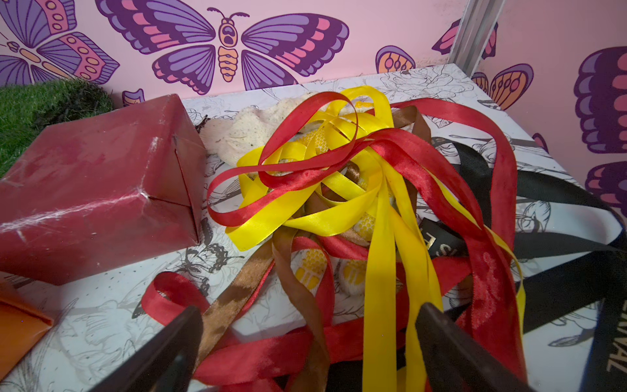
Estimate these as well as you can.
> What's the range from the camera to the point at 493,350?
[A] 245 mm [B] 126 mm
B
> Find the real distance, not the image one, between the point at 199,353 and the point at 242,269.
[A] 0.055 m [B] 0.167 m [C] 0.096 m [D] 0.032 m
A
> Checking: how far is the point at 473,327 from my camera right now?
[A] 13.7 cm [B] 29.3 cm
A
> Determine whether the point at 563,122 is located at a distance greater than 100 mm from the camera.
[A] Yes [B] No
A
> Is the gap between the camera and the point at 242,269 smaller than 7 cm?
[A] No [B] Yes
A
